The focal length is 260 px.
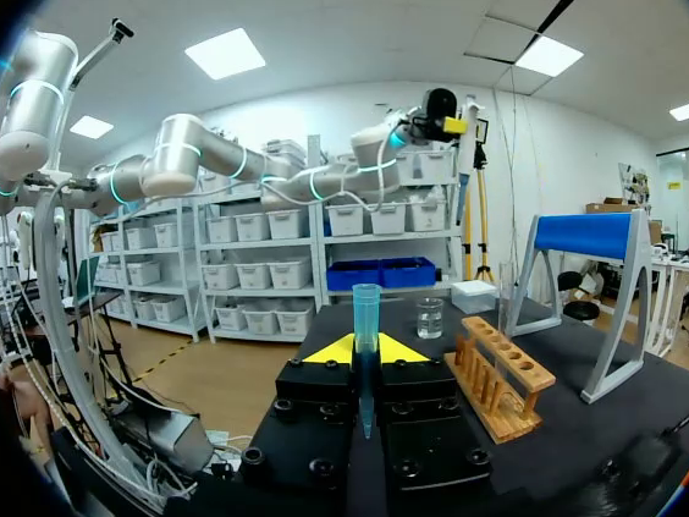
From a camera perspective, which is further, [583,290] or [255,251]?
[255,251]

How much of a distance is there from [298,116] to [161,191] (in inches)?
94.69

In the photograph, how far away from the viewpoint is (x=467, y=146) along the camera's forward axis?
34.5 centimetres

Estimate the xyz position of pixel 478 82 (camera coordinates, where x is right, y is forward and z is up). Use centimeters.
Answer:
(146.1, 209.7, 196.4)

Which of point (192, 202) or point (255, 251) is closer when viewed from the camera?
point (192, 202)

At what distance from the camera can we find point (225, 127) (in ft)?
8.300

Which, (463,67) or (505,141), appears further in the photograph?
(505,141)

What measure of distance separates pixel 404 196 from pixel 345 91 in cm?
136.2

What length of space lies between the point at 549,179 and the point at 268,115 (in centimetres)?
335.4

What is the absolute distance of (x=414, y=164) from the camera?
75.98 inches

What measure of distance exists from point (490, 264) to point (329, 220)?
1723 mm

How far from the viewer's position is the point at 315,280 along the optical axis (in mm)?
2062

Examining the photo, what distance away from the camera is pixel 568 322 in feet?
1.464

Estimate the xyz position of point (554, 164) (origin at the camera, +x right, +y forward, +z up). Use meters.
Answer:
(2.508, 2.188, 1.108)

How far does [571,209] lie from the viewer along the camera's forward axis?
221.4cm

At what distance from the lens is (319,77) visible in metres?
2.205

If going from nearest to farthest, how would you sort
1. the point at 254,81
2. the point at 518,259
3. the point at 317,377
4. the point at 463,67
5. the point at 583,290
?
the point at 317,377 < the point at 583,290 < the point at 463,67 < the point at 254,81 < the point at 518,259

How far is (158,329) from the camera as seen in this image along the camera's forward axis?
8.110 feet

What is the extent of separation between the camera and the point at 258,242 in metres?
2.085

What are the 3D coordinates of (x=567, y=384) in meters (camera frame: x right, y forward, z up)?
(0.342, 0.254, -0.210)

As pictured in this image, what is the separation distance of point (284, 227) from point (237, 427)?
1.538 meters

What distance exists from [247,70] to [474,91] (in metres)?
2.470

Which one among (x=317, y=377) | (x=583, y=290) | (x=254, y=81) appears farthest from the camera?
(x=254, y=81)
